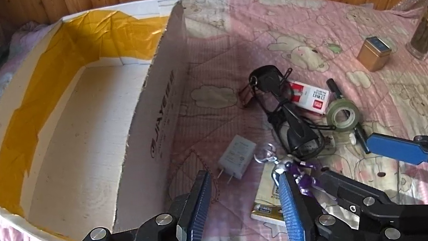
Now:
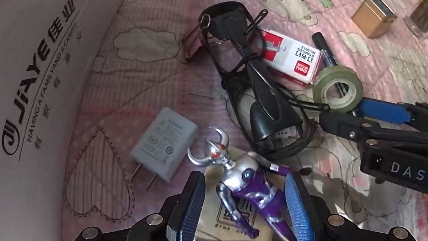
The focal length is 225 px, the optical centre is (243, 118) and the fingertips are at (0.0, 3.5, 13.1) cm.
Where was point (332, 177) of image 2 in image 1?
[344, 173]
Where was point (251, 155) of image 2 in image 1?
[289, 156]
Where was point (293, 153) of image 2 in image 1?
[314, 156]
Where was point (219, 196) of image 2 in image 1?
[273, 179]
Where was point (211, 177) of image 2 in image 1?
[267, 169]
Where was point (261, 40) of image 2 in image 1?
[290, 89]
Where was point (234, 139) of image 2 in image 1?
[278, 150]
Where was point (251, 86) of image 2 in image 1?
[286, 119]
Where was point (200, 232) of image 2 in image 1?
[261, 200]
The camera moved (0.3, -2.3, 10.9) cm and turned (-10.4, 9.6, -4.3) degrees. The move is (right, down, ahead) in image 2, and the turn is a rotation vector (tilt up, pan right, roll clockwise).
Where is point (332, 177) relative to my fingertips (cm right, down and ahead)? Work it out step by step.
Match in image 1: (344, 173)
Lens distortion: large, but it has little effect on this depth
With the camera's turn undone = (344, 173) rotated by (10.4, -9.6, 4.3) degrees = (297, 135)
Disparity in y = 135 - 177 = -42 px
Pixels from centre = 135 - 118 = 17 px
Depth = (focal length * move down - pixels from centre * move ahead) / disparity = (225 * (-2.3) - 17 * 10.9) / (-42) = (-517.5 - 185.3) / (-42) = -702.8 / (-42) = 16.7 cm
Right of the camera ≈ 7.2 cm
Down from the camera ≈ 4.7 cm
Offset = (right, down, depth) - fingertips = (7.2, 4.7, 16.7) - (0.0, 3.5, 13.1) = (7.2, 1.2, 3.6) cm
Would the fingertips close on that exact spot? no
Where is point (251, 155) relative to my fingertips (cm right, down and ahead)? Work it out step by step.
Match in image 1: (289, 156)
Lens distortion: small
With the camera's turn undone = (289, 156) rotated by (10.4, -9.6, 4.3) degrees = (249, 116)
Disparity in y = 116 - 155 = -39 px
Pixels from centre = 116 - 118 = -2 px
Depth = (focal length * move down - pixels from centre * move ahead) / disparity = (225 * (-2.3) - (-2) * 10.9) / (-39) = (-517.5 - (-21.8)) / (-39) = -495.7 / (-39) = 12.7 cm
Right of the camera = (x - centre x) * depth / focal length = (251 - 243) * 12.7 / 225 = 0.5 cm
Down from the camera = (y - centre y) * depth / focal length = (155 - 118) * 12.7 / 225 = 2.1 cm
Offset = (right, down, depth) - fingertips = (0.5, 2.1, 12.7) - (0.0, 3.5, 13.1) = (0.5, -1.4, -0.4) cm
Would the fingertips close on that exact spot? maybe
